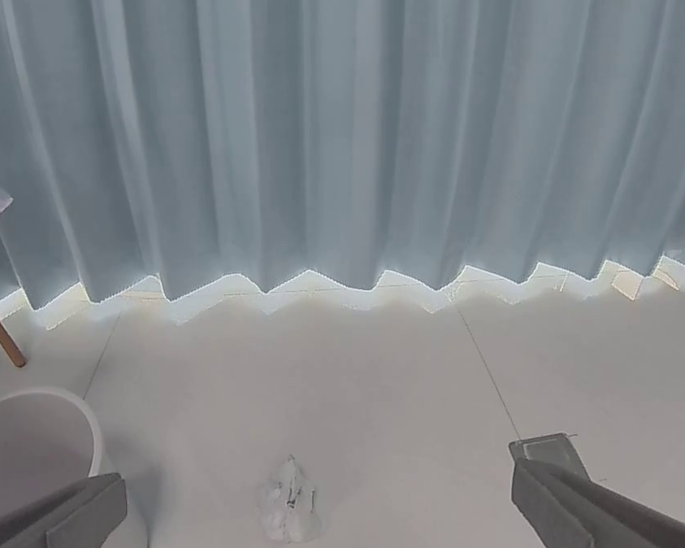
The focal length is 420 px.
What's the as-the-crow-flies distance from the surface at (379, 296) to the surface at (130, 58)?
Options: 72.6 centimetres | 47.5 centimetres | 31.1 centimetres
72.6 centimetres
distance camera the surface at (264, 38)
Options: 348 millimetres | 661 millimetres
661 millimetres
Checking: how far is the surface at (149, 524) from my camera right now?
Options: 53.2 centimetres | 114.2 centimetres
53.2 centimetres
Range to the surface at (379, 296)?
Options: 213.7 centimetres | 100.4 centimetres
100.4 centimetres
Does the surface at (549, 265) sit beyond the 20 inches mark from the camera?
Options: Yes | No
Yes
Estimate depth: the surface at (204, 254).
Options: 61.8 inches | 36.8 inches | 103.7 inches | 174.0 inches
36.8 inches
